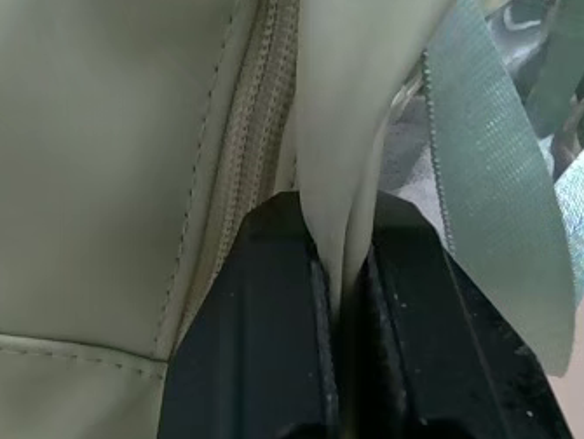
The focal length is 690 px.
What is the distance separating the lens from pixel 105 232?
111 millimetres

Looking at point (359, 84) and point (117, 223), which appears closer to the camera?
point (359, 84)

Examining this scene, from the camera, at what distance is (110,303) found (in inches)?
4.54

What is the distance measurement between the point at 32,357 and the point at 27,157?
0.037 metres

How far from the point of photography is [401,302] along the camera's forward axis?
0.066m

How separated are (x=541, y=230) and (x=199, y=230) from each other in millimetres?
59

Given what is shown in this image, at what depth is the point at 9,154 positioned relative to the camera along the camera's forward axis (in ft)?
0.363

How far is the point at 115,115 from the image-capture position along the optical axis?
0.343 feet

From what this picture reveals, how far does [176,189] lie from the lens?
10.6 cm

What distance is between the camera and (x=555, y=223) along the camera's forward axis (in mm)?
122

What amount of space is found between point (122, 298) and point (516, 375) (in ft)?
0.228

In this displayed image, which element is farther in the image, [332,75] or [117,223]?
[117,223]

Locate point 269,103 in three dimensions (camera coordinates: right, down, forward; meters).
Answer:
(-0.003, -0.017, 0.097)

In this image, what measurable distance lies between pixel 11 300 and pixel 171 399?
0.223 feet

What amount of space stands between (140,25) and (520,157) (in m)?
0.063

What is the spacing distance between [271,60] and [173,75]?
0.016 meters

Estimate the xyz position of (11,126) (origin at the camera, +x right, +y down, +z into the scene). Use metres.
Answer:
(-0.045, -0.015, 0.109)

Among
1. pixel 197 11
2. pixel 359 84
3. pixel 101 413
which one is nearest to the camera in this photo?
pixel 359 84

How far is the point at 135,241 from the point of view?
11.0 cm

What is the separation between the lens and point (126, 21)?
3.91 inches

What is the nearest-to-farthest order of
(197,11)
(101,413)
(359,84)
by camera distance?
(359,84)
(197,11)
(101,413)

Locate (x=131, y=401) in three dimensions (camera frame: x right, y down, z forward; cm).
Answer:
(-2.8, 3.1, 12.0)

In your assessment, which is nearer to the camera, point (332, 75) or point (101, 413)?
point (332, 75)
